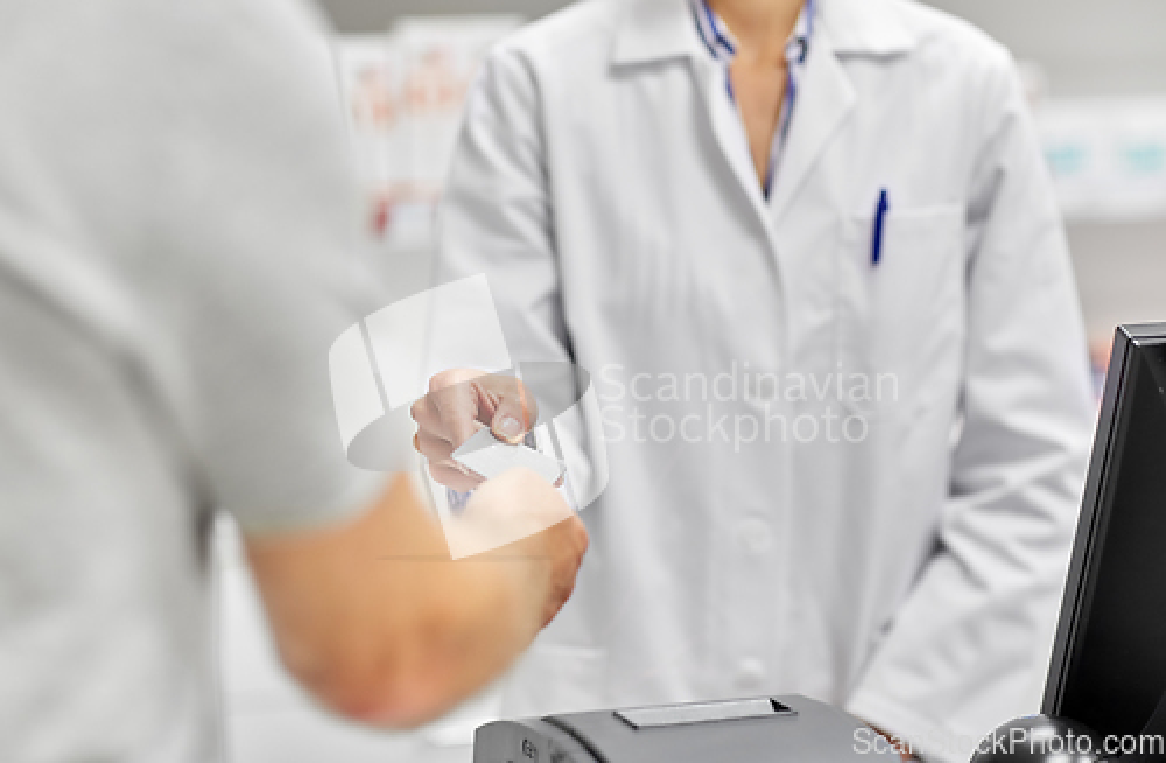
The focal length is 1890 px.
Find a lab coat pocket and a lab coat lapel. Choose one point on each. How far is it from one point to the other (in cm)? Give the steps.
Lab coat pocket: at (898, 299), depth ≈ 135.9 cm
Lab coat lapel: at (812, 120), depth ≈ 136.6 cm
Offset in the image plane ≈ 14.4 cm
Depth offset = 136.6 − 135.9 = 0.7 cm
Total distance = √(offset in the image plane² + depth offset²) = √(14.4² + 0.7²) = 14.4 cm
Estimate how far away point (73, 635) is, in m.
0.764
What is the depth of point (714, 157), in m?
1.377
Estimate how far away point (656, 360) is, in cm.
134.4
